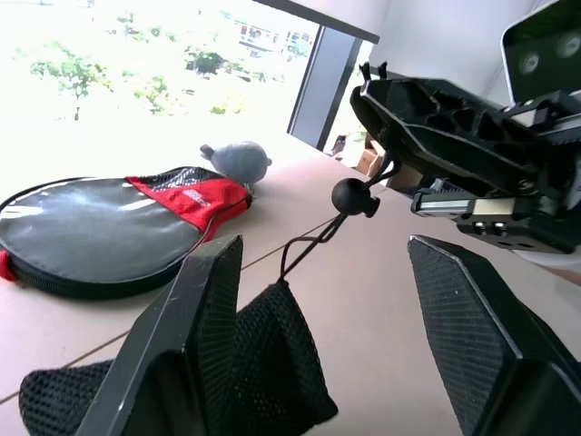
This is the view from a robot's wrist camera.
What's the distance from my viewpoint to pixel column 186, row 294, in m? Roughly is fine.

0.07 m.

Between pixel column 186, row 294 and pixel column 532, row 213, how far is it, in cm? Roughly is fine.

The distance is about 11 cm.

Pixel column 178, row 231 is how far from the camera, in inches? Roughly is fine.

Depth: 14 in.

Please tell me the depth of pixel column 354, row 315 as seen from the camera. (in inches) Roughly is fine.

It's roughly 14 in from the lens.

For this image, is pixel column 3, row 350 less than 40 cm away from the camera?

yes

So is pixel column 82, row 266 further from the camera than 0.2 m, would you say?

yes

